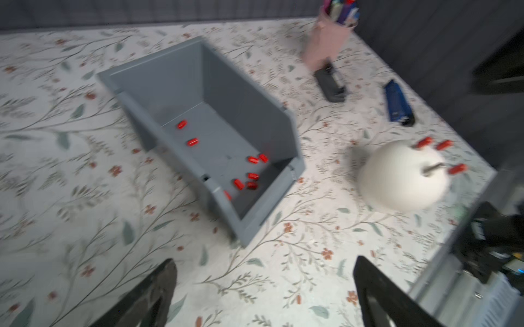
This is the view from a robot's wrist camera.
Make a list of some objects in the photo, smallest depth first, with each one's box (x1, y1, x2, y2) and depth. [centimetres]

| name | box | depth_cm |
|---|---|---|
| small red cylinder | [448, 164, 468, 175] | 27.2 |
| white round object | [358, 140, 449, 213] | 29.6 |
| gray plastic bin | [98, 37, 305, 246] | 34.3 |
| pink pen cup | [302, 7, 355, 72] | 45.5 |
| black stapler | [314, 62, 348, 102] | 48.4 |
| blue stapler | [384, 80, 415, 127] | 48.8 |

